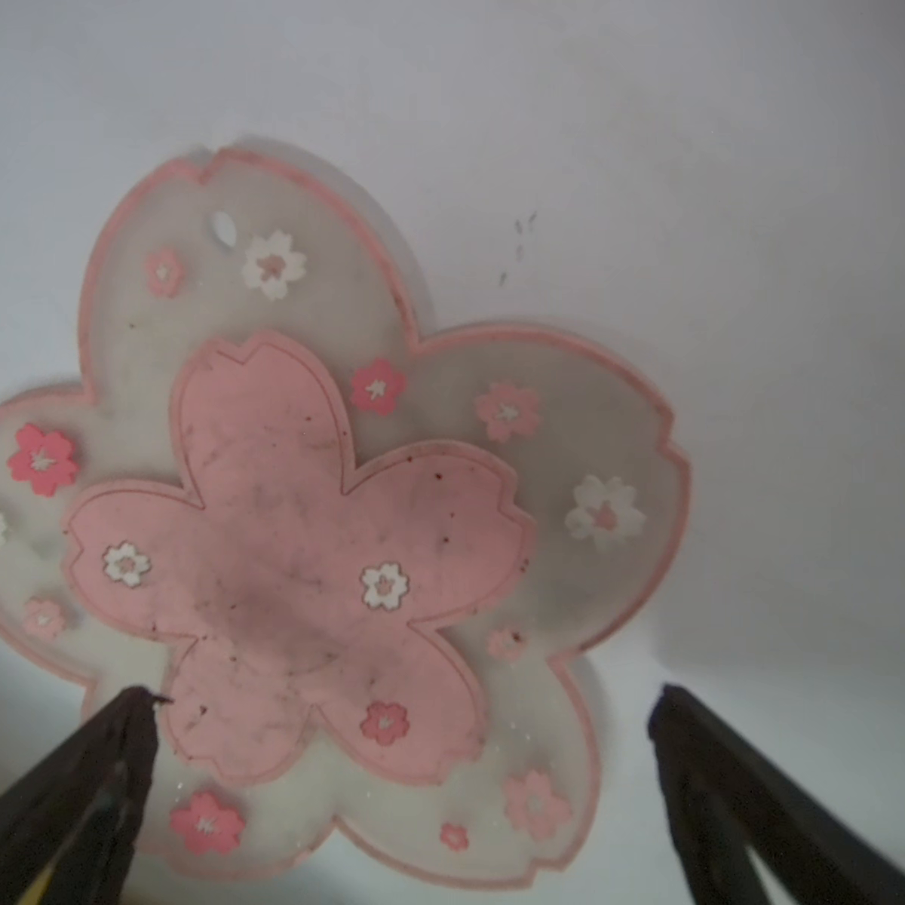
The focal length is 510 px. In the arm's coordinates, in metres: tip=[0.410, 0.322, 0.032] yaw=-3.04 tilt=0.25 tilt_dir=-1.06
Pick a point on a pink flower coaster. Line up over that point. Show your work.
Pink flower coaster: at (311, 508)
Where the gripper would land: (401, 656)
Error right in the image: about -0.018 m
Error up in the image: about 0.032 m
Image right, in the arm's axes = (cos(yaw), sin(yaw)) = (cos(-3.04), sin(-3.04)) = (-0.995, -0.101)
Image up, in the arm's axes = (-sin(yaw), cos(yaw)) = (0.101, -0.995)
Move = error right * image right + error up * image up = -0.018 * (-0.995, -0.101) + 0.032 * (0.101, -0.995) = (0.021, -0.030) m
Target = tip + move = (0.410, 0.322) + (0.021, -0.030) = (0.431, 0.292) m
Length of the move = sqrt(0.021^2 + (-0.030)^2) = 0.037 m
Lined up before moving (within 0.02 m)? 0.037 >= 0.02, so no
